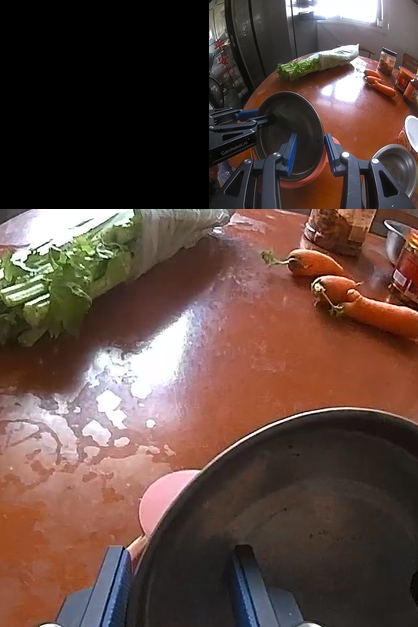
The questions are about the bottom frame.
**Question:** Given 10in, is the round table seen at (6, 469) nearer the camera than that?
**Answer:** Yes.

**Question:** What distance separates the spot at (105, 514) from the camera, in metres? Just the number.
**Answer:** 0.192

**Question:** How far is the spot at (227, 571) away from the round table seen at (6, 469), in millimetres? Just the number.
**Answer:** 142

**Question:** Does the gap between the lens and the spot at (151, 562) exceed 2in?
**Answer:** Yes.

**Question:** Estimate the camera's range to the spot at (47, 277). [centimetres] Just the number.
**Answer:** 25.5

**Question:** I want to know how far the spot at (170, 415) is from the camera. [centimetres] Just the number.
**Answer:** 24.9

